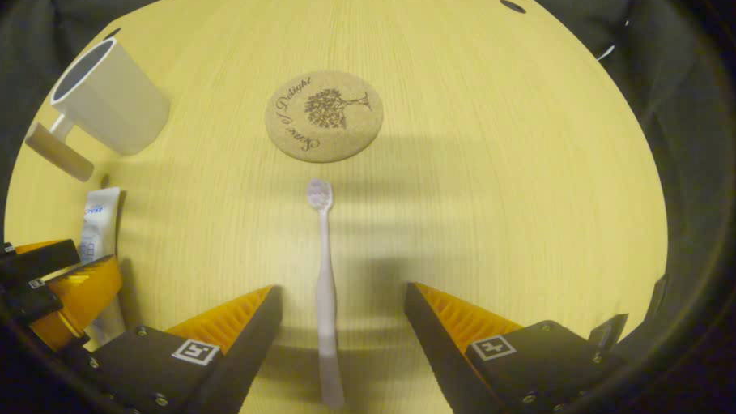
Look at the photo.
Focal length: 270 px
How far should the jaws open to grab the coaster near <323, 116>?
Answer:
Roughly 0.096 m
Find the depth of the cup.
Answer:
Roughly 0.155 m
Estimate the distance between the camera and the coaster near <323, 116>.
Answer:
Roughly 0.206 m
